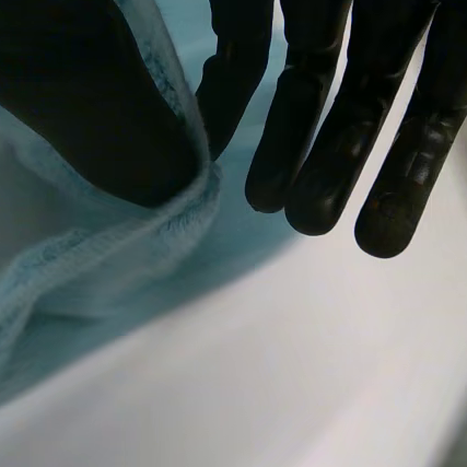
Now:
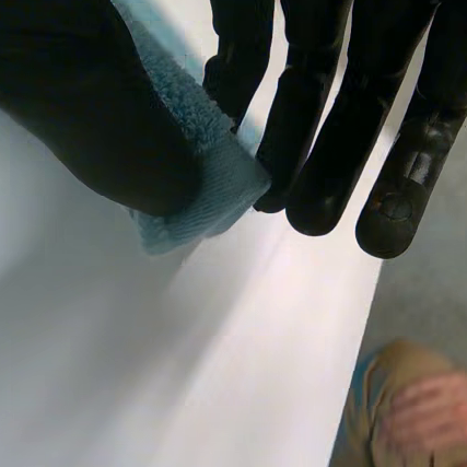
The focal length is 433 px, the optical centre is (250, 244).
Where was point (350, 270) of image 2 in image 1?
[403, 451]
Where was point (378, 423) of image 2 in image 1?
out of view
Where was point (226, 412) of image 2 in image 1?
out of view
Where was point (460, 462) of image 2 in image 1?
out of view
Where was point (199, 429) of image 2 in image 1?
out of view
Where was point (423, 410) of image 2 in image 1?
out of view
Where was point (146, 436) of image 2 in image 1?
out of view
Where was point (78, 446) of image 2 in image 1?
out of view
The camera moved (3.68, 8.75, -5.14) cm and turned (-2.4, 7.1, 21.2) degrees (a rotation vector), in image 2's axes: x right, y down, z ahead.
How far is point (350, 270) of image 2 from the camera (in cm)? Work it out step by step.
Same point in image 1: (403, 451)
Lens distortion: small
Corrected for the turn = (403, 451) rotated by (2.4, -7.1, -21.2) degrees = (401, 366)
Shift in y = 366 − 270 = 96 px
Pixels from centre = 366 − 244 = 122 px
Depth = (focal length × move down − pixels from centre × move ahead) ÷ shift = (433 × 8.75 − 122 × (-5.14)) ÷ 96 = (3788.75 − (-627.08)) ÷ 96 = 4415.83 ÷ 96 = 46.0 cm
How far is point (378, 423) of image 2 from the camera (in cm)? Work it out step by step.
Same point in image 1: out of view, so can't triangulate
Estimated depth ≈ 53.8 cm
